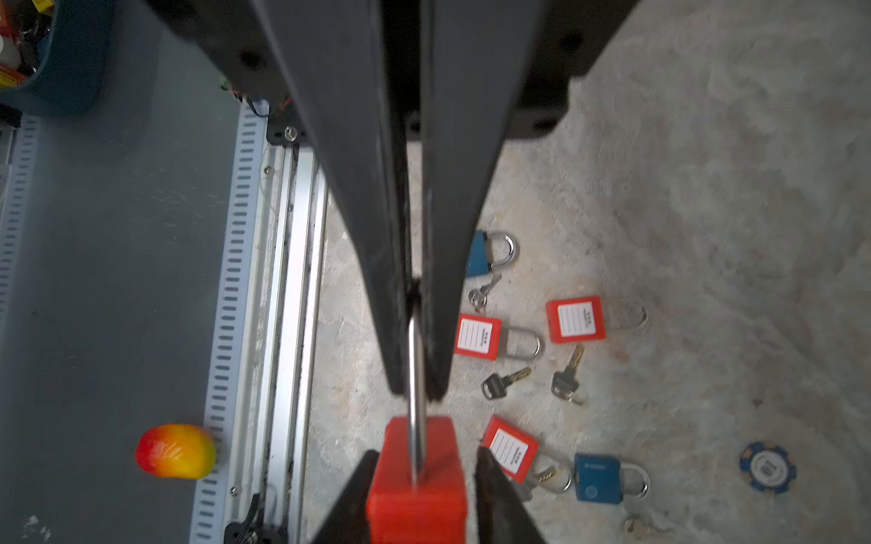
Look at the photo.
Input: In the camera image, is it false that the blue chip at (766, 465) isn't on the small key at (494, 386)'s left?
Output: no
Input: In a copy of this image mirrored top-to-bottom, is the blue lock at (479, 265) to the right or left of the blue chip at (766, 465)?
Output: left
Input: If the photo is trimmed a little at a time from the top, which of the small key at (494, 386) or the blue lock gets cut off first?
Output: the blue lock
